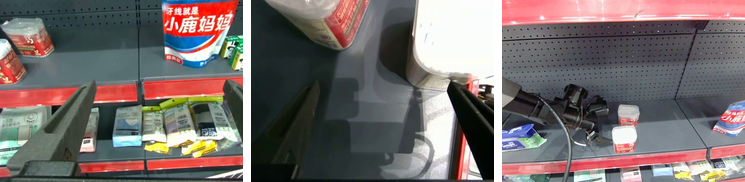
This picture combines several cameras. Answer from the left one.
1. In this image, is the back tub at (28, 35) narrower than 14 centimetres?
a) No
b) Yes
b
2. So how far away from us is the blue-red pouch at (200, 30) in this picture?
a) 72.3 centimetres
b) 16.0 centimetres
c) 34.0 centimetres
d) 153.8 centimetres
c
